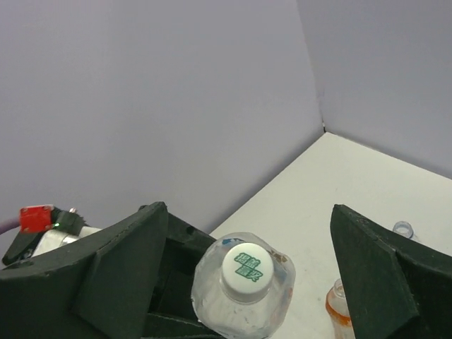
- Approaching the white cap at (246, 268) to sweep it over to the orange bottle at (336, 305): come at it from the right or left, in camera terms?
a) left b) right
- a)
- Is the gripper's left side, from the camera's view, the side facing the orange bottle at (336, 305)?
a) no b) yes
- a)
